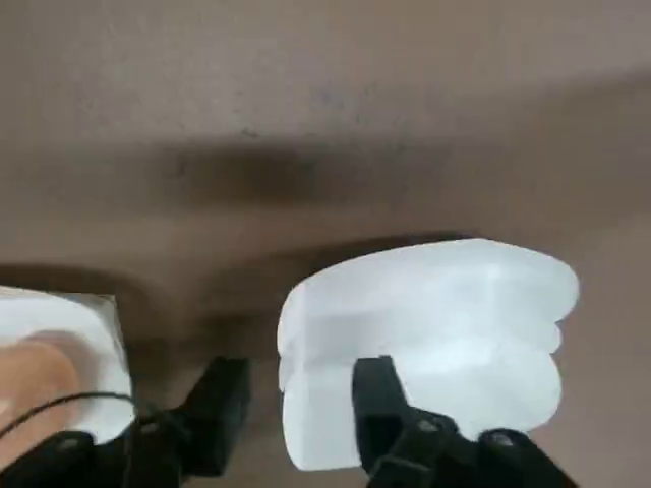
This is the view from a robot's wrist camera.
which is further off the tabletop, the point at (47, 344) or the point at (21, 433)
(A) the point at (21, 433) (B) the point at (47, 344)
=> A
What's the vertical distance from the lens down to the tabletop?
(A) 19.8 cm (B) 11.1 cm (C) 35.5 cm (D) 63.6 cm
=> A
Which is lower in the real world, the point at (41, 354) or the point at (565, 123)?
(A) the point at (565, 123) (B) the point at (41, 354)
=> A
